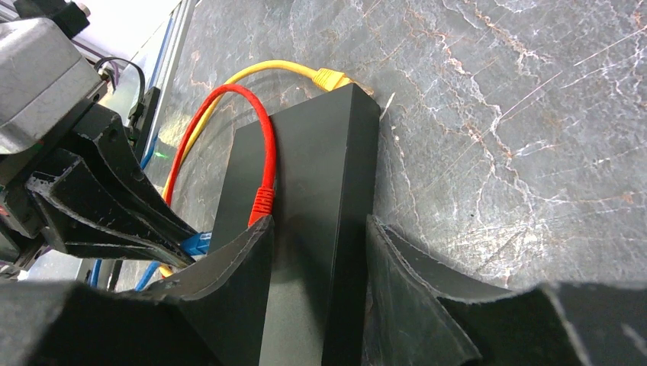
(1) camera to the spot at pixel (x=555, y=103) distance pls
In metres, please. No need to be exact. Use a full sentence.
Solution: Along the camera's viewing axis, the spot at pixel (x=555, y=103) is 0.12 m out.
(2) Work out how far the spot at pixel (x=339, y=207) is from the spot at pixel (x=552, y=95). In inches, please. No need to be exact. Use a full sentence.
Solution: The actual distance between the spot at pixel (x=339, y=207) and the spot at pixel (x=552, y=95) is close to 4 in.
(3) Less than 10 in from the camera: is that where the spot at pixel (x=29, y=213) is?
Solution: yes
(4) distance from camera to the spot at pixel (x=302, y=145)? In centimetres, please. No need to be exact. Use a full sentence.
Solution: In camera coordinates, the spot at pixel (x=302, y=145) has a depth of 17 cm.
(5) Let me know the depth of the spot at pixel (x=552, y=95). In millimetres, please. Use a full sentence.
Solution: Along the camera's viewing axis, the spot at pixel (x=552, y=95) is 122 mm out.
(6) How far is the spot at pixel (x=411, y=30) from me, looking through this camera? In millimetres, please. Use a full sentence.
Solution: Along the camera's viewing axis, the spot at pixel (x=411, y=30) is 181 mm out.
